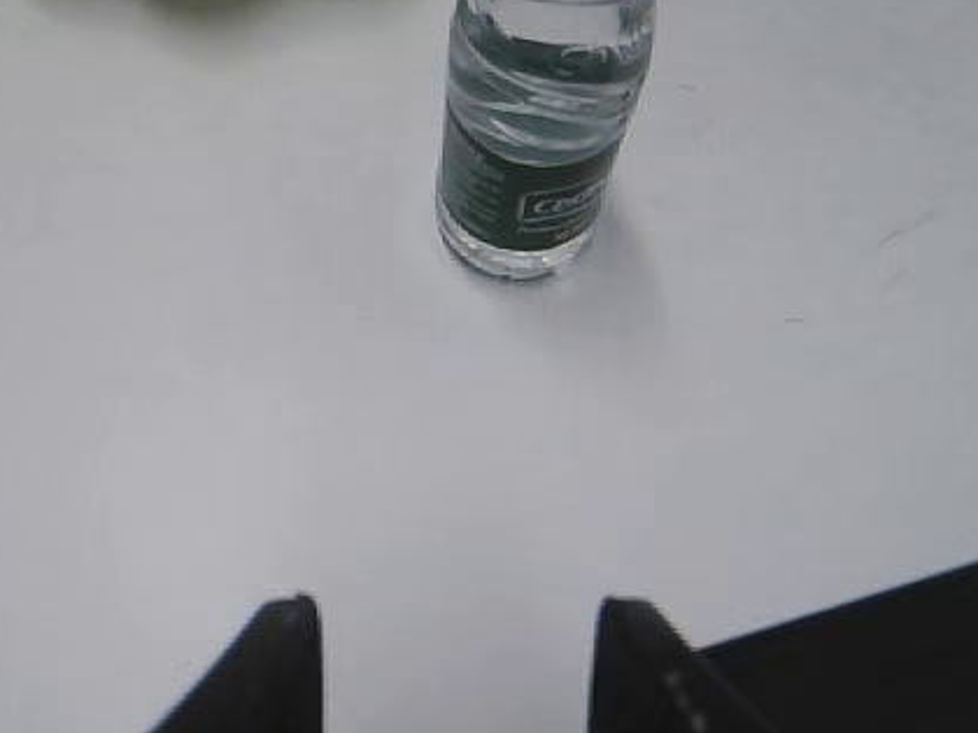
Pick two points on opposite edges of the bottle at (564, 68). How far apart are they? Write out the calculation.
True size ≈ 5.6 cm
Endpoints: (448, 58), (645, 75)
Apparent size = √((645 − 448)² + (75 − 58)²) = 198 px
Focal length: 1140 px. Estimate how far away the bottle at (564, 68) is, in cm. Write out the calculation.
Distance = focal length × true size / apparent size = 1140 × 5.6 / 198 = 32.2 cm
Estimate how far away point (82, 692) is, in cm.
35.1
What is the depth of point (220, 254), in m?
0.415
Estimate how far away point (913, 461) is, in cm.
39.3
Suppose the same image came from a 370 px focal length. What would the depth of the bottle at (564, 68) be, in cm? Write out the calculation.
Distance = focal length × true size / apparent size = 370 × 5.6 / 198 = 10.5 cm
